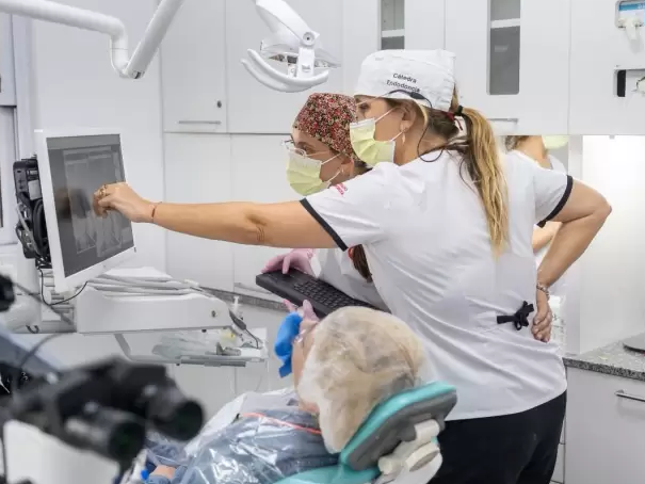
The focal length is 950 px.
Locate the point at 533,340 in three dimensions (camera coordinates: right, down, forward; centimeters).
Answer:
(45, 21, 202)

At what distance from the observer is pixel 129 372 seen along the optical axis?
0.90m

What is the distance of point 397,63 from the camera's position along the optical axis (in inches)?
79.4

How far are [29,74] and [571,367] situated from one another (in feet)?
7.18

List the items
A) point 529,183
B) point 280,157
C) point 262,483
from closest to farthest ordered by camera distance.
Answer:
point 262,483
point 529,183
point 280,157

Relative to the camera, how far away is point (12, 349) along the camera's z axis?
3.39ft

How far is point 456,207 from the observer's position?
191cm

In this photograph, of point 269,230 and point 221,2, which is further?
point 221,2

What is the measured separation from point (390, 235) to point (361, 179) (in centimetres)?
13

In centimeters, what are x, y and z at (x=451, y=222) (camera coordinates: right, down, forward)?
(26, -4, 191)

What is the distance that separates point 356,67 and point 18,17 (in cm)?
133

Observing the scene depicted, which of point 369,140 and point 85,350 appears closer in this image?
point 369,140

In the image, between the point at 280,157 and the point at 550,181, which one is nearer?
the point at 550,181

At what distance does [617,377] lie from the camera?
2551 mm

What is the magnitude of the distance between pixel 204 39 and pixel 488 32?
125 centimetres

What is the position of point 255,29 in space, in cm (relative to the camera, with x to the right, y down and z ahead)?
(-23, -74, 332)

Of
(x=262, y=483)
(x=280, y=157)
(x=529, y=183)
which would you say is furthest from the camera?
(x=280, y=157)

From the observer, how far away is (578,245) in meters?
2.28

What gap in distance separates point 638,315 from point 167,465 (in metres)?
1.61

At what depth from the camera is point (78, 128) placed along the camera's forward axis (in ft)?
6.81

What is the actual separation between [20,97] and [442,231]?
2.14m

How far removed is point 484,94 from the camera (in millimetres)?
2674

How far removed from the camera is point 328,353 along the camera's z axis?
164 cm
